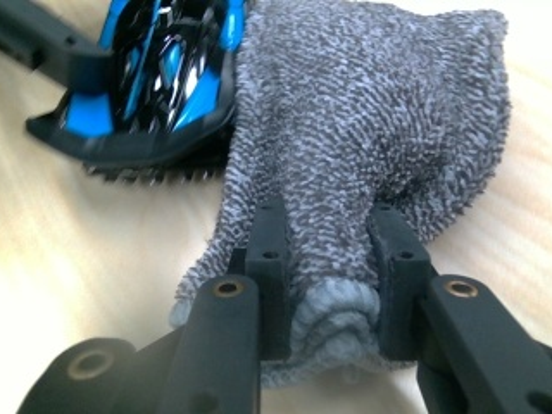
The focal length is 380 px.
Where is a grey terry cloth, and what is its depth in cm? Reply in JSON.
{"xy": [373, 104], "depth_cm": 8.9}
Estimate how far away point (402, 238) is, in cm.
7.6
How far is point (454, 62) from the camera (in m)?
0.103
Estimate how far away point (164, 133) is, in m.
0.115
